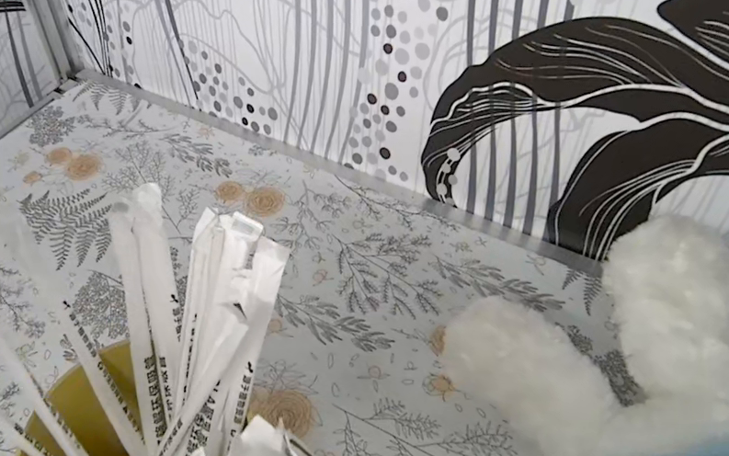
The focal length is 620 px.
Query: Say the depth of pixel (604, 389). Tell me briefly.
Result: 42.1 cm from the camera.
Query: Check which of pixel (80, 405) and pixel (196, 117) is farther from the camera. Answer in a sentence.
Result: Pixel (196, 117), it's more distant.
Query: Between pixel (110, 372) and pixel (584, 130), which is nearer the lens? Tell me briefly.
Result: Pixel (110, 372).
Query: Are the camera and pixel (103, 386) more than 20 cm apart?
Result: Yes
Query: Guess how far pixel (628, 214) is from the lens. Tell me briefly.
Result: 55.4 cm, roughly.
Query: Could you work out the distance between pixel (628, 214) and pixel (80, 405)? Tell me briefly.
Result: Approximately 44.8 cm.
Query: Find the distance between pixel (604, 389) and pixel (584, 130). Tell me briefly.
Result: Somewhere around 20.0 cm.
